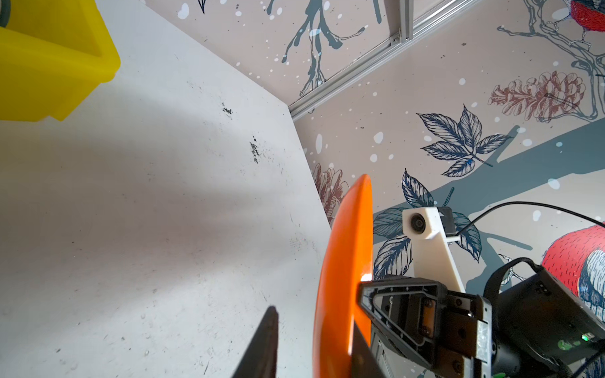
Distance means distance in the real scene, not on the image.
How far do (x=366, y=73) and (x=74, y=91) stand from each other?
726 mm

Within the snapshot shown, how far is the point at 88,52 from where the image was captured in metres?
0.164

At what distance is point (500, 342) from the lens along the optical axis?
0.220 metres

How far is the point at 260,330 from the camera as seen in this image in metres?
0.078

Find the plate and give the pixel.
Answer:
[347,268]

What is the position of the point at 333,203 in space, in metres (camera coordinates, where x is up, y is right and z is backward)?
(-0.045, 0.107, -0.766)

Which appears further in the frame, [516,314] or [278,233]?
[278,233]

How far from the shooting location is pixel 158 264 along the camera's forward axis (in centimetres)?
24.0

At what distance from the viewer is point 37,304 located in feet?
0.534

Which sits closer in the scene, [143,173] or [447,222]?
[447,222]

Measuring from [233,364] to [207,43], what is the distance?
0.544 metres

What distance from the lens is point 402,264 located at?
66.4cm

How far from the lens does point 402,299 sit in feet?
0.707

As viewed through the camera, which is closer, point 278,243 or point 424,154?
point 278,243

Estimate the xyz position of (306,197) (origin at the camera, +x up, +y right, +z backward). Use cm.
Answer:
(-2.2, 1.0, -62.9)

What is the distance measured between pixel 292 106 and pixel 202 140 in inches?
20.21

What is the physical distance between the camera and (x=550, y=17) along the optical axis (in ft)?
1.719

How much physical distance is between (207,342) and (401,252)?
57.3 cm
